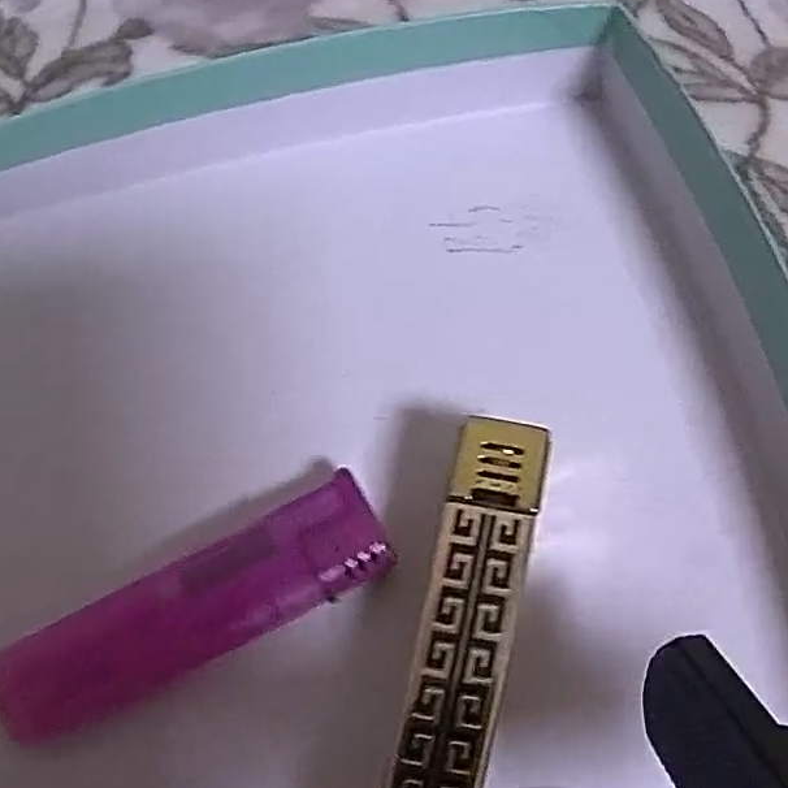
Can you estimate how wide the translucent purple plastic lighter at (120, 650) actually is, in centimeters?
1.8 cm.
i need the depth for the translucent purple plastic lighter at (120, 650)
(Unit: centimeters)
13.5 cm.
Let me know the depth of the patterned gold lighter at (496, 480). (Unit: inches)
5.0 in.
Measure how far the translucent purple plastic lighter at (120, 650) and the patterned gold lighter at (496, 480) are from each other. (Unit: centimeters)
7.2 cm.
